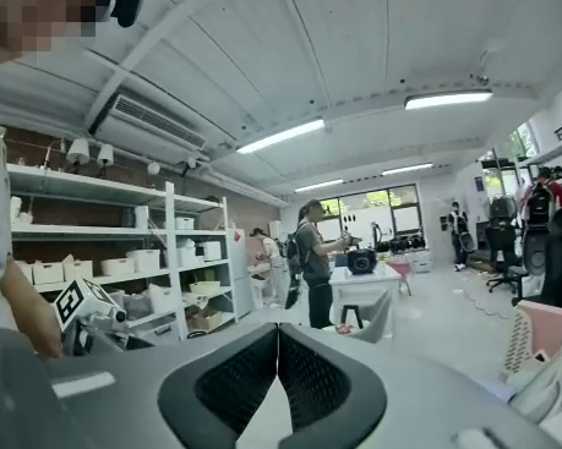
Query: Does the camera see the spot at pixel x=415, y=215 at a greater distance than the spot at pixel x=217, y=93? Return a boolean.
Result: True
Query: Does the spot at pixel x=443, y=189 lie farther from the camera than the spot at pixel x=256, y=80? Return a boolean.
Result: True
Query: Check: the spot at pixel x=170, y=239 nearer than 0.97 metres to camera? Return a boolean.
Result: False
